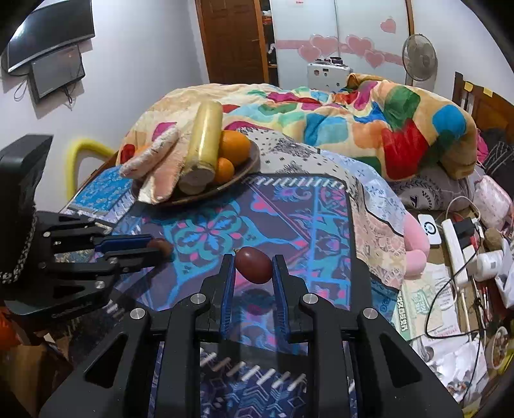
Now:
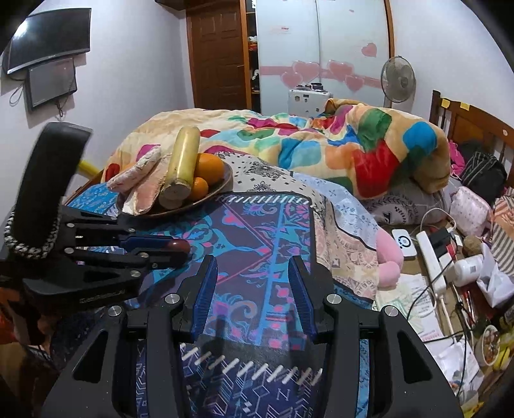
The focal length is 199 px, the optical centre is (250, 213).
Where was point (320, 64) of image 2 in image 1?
[339, 38]
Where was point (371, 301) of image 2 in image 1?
[397, 290]
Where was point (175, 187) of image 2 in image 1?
[196, 172]
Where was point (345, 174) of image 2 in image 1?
[373, 154]
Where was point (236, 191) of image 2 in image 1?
[265, 172]
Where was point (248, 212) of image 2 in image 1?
[279, 197]
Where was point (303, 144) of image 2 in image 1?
[329, 120]
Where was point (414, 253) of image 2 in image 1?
[439, 241]
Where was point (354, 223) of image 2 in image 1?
[383, 206]
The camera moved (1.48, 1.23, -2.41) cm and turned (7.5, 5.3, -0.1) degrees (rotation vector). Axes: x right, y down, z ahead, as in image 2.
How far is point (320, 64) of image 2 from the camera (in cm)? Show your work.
Same point in image 1: (339, 38)
Lens distortion: too large to triangulate
Depth by eye ≈ 144.7 cm
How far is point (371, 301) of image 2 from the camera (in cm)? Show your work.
Same point in image 1: (397, 290)
Lens distortion: too large to triangulate
Depth by eye ≈ 28.3 cm
